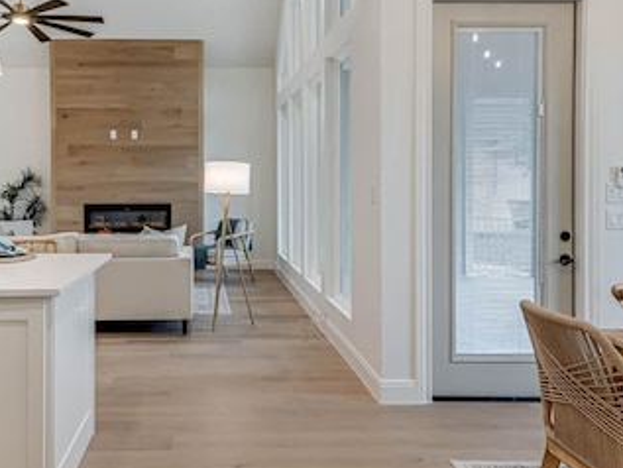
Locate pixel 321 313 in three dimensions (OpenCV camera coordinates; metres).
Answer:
(0.05, 0.68, 5.31)

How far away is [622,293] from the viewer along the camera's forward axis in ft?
9.22

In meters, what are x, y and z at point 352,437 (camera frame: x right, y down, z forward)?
(0.18, 1.02, 3.17)

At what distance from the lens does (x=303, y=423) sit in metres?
3.30

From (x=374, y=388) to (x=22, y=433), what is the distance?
2137 mm

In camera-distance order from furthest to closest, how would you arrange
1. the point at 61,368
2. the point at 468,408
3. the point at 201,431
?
1. the point at 468,408
2. the point at 201,431
3. the point at 61,368

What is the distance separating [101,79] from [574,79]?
6.20 metres

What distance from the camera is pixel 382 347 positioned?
363cm

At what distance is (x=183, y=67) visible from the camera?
26.2ft

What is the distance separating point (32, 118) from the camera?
8.10 meters

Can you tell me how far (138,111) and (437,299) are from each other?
565 centimetres

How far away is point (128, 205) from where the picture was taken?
26.1 feet

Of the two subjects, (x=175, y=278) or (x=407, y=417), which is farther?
(x=175, y=278)

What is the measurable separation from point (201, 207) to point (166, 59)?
2.16 m

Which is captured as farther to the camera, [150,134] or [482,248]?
[150,134]

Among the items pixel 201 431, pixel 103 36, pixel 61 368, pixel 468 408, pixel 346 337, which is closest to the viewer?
pixel 61 368

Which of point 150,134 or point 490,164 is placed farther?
point 150,134

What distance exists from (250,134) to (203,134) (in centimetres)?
90

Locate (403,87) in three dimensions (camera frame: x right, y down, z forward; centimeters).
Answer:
(52, -86, 349)

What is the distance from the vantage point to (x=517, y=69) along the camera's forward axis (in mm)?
3663

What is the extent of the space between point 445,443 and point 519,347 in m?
0.94

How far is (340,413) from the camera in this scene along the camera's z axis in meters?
3.45

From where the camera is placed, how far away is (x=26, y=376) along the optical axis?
2.14 metres
